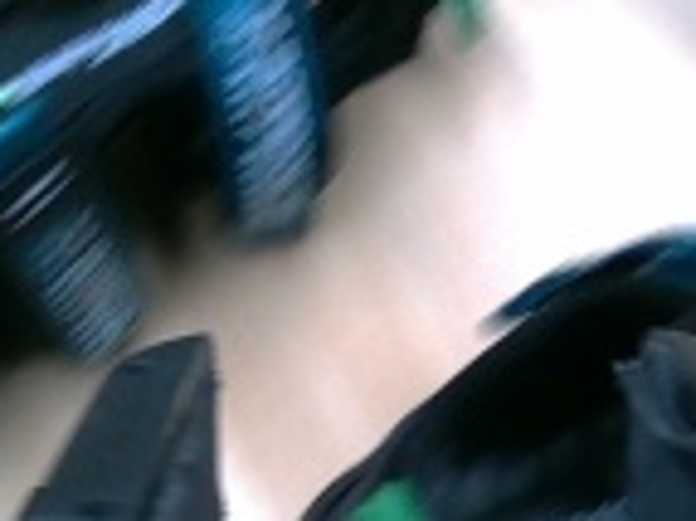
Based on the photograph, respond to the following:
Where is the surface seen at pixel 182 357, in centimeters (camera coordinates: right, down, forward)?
(-1.5, 0.9, 9.5)

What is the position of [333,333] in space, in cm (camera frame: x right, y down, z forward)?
(-0.3, 1.7, 24.0)

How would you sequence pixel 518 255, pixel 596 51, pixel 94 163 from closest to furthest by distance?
pixel 94 163
pixel 518 255
pixel 596 51

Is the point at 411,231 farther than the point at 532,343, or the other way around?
the point at 411,231

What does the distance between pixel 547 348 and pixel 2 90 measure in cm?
10.7

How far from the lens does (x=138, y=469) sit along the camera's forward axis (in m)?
0.075

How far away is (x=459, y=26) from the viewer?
0.913 ft

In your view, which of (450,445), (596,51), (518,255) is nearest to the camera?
(450,445)

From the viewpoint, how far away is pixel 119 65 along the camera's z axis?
0.669 ft

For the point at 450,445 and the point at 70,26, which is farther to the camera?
the point at 70,26

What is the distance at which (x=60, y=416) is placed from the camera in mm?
240

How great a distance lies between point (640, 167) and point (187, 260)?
11.0 cm

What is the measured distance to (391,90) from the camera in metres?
0.276

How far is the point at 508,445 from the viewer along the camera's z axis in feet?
0.518

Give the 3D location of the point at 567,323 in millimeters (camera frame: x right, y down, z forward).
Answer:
(33, 10, 159)

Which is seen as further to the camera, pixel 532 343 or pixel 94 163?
pixel 94 163

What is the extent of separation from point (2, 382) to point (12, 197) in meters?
0.074

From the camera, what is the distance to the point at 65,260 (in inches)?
8.03

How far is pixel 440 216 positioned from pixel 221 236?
0.053 metres

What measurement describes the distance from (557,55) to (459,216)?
0.054 m

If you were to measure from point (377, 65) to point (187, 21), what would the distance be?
0.078 meters

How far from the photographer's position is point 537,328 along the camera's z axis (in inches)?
6.31

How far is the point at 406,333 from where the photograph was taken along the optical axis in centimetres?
23.7
